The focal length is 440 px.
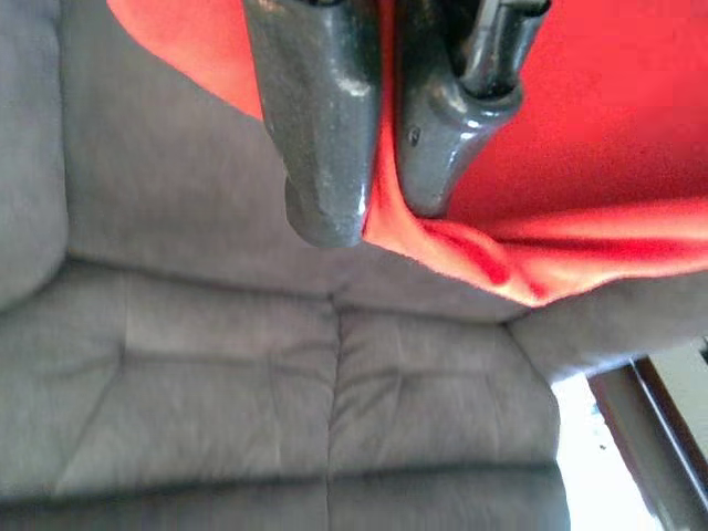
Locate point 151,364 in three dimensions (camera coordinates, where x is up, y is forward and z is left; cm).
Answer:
(-15.2, 65.8, 31.1)

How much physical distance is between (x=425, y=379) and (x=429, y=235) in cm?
90.7

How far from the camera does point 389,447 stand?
2.870ft

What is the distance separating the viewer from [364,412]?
863mm

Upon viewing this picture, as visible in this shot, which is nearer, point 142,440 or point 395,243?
point 395,243

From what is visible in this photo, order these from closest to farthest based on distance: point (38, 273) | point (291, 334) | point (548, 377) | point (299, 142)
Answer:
point (299, 142) < point (38, 273) < point (291, 334) < point (548, 377)

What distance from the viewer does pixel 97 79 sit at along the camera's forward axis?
40.4 cm

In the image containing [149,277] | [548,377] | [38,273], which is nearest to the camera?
[38,273]

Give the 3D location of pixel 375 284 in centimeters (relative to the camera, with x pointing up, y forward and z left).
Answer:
(-4.0, 84.0, -3.5)

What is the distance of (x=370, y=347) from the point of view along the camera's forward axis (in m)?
0.90

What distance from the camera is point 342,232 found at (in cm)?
7.7

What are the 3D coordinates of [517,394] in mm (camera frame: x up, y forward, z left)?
(-311, 1041, -381)

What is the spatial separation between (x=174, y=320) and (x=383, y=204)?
68.0 centimetres

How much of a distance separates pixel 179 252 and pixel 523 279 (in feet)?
2.08

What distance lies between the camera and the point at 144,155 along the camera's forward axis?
47.9cm

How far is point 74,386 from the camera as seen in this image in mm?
593

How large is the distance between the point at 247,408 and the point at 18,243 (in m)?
0.41

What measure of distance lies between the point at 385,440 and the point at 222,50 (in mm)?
886

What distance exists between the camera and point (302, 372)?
0.81m

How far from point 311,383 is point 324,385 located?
0.100 ft

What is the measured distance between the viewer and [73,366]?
596mm

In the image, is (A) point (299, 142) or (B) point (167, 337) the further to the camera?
(B) point (167, 337)
